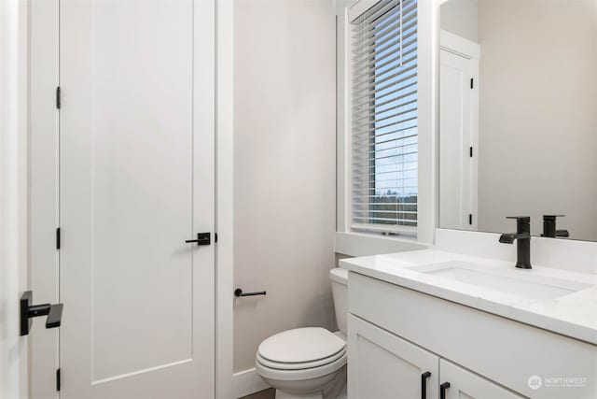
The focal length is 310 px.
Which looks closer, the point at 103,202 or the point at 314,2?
the point at 103,202

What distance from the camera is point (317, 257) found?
206 cm

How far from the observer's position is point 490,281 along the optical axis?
42.6 inches

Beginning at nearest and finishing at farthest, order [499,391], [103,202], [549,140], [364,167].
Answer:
[499,391], [549,140], [103,202], [364,167]

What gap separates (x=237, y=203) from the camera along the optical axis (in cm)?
179

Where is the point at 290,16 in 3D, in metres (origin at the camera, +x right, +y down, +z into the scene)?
(-0.05, -1.15, 1.94)

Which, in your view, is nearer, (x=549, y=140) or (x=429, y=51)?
(x=549, y=140)

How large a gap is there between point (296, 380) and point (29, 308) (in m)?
1.09

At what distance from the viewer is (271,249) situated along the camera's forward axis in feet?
6.22

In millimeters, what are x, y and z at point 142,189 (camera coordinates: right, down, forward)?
(-740, -49, 1468)

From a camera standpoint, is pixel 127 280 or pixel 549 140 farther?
pixel 127 280

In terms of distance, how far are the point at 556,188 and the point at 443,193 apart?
1.39ft

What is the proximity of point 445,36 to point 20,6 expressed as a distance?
1571mm

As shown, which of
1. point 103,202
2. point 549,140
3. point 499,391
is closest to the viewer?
point 499,391

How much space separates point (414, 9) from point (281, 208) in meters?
1.28

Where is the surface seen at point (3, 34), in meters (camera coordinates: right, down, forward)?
(-0.45, -0.25, 0.47)

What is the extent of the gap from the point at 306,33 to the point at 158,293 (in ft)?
5.80

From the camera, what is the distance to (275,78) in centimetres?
190

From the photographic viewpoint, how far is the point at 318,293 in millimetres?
2072

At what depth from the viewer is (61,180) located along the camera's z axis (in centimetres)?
131

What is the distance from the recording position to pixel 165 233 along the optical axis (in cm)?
152

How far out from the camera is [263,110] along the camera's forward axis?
1872mm

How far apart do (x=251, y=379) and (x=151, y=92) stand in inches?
64.6
